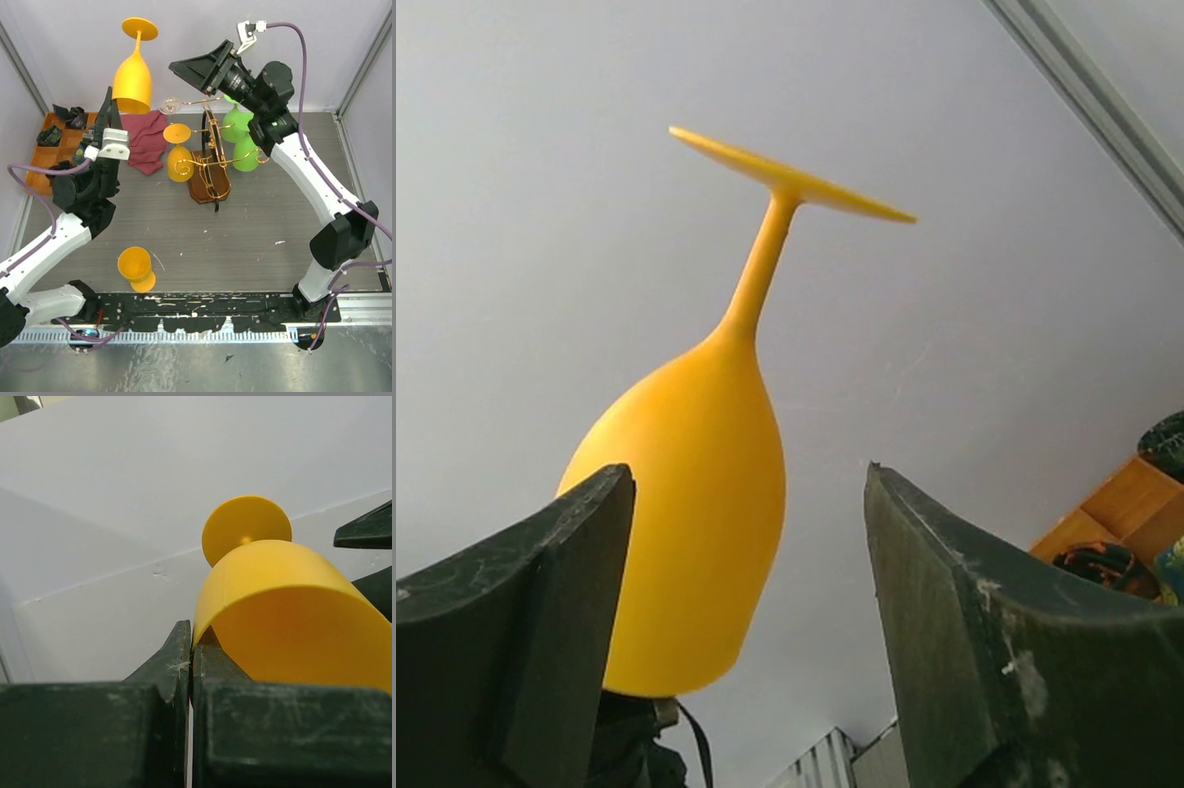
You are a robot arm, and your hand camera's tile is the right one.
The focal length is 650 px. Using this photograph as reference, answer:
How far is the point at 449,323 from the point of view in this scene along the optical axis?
0.676 meters

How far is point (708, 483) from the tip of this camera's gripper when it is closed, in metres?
0.051

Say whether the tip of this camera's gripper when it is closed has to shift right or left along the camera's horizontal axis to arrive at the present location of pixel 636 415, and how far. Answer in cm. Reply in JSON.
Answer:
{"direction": "left", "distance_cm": 3.9}

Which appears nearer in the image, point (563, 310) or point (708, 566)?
point (708, 566)

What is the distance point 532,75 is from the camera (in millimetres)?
620

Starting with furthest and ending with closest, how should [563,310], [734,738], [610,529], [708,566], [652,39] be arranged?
[734,738] → [563,310] → [652,39] → [708,566] → [610,529]

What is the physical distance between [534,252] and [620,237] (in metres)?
0.092

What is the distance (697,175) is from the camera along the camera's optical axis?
66.0cm

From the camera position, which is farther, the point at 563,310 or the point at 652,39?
the point at 563,310

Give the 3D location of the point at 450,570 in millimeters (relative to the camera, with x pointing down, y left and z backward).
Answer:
(23, 45, -83)

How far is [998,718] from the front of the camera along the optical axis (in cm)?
7.0

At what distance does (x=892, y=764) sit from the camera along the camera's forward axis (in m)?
0.760

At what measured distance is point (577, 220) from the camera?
2.168ft

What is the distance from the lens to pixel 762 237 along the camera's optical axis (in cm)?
19.1

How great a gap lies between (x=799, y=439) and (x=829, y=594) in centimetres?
20.9

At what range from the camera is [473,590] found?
74 mm

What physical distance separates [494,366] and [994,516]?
0.610m

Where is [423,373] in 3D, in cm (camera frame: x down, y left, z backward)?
(-2.3, 40.5, -68.8)

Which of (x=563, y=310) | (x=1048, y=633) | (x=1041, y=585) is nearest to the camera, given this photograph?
(x=1048, y=633)

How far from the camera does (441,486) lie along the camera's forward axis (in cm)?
72.4

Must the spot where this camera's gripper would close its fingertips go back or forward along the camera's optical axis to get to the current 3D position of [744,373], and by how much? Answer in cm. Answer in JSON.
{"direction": "forward", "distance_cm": 5.8}

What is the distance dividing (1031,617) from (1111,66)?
2.328 ft

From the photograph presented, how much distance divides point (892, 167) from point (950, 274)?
0.426ft

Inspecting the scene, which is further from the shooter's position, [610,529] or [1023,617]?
[610,529]

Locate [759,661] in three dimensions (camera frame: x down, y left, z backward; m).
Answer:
(0.342, 0.039, -0.819)

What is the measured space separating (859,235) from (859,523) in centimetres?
33.7

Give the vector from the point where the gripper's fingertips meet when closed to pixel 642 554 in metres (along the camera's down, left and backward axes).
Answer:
(0.029, 0.035, -0.044)
